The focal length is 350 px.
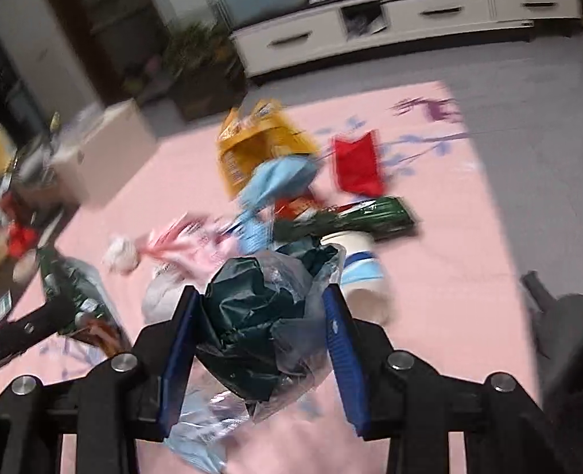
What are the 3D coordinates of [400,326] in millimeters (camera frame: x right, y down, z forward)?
(87, 72, 266)

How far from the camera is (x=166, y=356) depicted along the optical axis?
3.31 inches

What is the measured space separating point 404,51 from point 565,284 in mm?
1510

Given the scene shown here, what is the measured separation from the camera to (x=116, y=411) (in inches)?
2.42

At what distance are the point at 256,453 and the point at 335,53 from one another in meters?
1.862

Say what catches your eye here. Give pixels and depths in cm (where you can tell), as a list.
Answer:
- pink bag [184, 246]: 31.6 cm
- paper cup [362, 275]: 27.1 cm
- clear blue-printed plastic packet [204, 430]
- TV cabinet [402, 16]: 147.9 cm
- yellow snack bag [253, 143]: 42.0 cm
- red packet [356, 166]: 37.1 cm

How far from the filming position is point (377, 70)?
1.612 m

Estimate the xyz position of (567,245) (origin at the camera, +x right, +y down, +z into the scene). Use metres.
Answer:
(0.661, 0.037, 0.656)

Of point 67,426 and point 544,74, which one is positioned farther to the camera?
point 544,74

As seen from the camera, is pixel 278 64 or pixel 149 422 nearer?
pixel 149 422

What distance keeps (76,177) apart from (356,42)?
1598mm

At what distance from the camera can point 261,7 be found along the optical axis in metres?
1.634

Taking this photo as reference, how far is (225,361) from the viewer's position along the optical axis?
116 millimetres

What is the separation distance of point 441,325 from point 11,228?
2.499 ft

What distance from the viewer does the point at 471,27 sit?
56.15 inches

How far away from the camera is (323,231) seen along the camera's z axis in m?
0.318

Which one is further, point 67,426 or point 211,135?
point 211,135

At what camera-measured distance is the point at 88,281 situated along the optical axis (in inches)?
7.95
